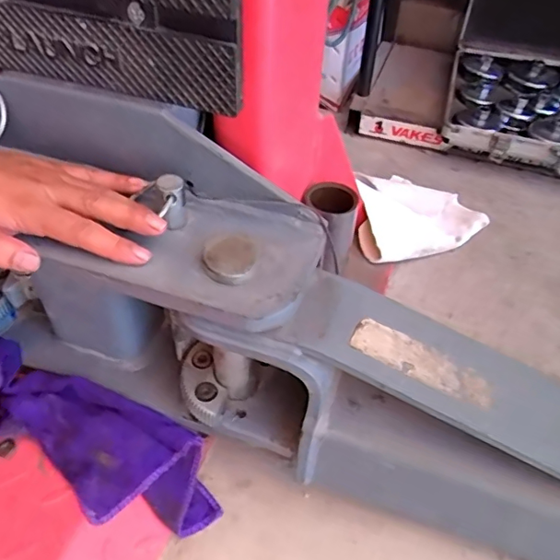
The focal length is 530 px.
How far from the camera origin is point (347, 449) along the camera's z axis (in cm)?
42.5

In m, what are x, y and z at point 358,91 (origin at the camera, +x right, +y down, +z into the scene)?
(0.146, -0.350, 0.985)

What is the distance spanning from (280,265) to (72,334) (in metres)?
0.245

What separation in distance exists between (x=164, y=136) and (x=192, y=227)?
72mm

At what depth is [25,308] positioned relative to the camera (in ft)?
1.867

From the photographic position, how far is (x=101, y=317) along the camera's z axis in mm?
494

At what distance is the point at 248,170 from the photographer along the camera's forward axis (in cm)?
41.4

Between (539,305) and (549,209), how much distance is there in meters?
0.226

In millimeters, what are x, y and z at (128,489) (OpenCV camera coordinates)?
(-131, 181, 458)

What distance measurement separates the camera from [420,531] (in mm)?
474

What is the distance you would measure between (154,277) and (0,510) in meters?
0.251

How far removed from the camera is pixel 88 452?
468 millimetres

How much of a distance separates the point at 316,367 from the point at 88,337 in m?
0.252

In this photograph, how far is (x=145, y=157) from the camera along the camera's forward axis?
1.423 ft

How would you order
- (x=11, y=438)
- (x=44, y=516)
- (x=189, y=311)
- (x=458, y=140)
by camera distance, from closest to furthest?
(x=189, y=311), (x=44, y=516), (x=11, y=438), (x=458, y=140)

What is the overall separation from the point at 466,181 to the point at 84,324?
0.642 meters

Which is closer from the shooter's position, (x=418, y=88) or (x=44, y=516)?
(x=44, y=516)

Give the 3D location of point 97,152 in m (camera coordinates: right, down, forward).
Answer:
(-0.154, -0.108, 0.447)

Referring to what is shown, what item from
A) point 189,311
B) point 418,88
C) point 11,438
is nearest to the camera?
point 189,311

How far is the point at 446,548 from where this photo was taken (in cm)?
46.3

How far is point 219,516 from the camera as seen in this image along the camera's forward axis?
483 mm

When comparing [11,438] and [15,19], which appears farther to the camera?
[11,438]
